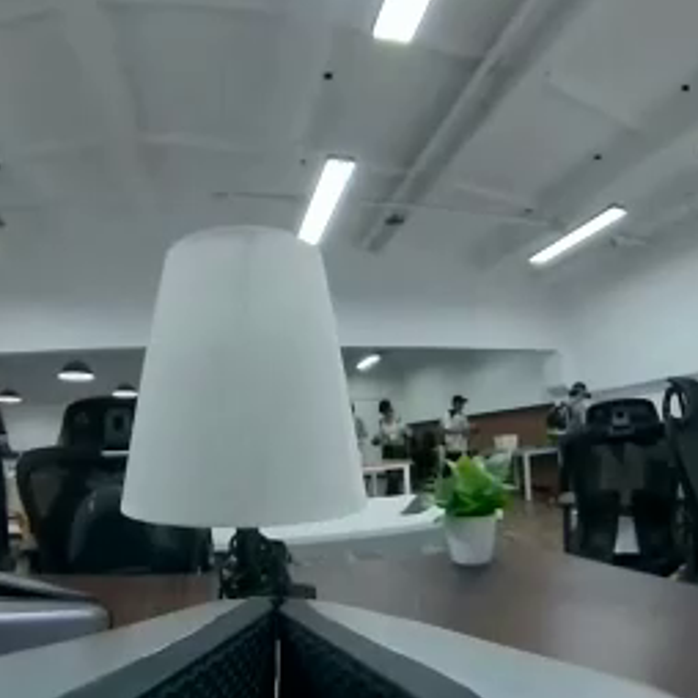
how wide would u say the lamp shade at <243, 416> is
Answer in millimeters. Leave out the unit.
107

Depth of the lamp shade at <243, 416> from the viewer? Answer in millimeters. Leave out the unit.
198

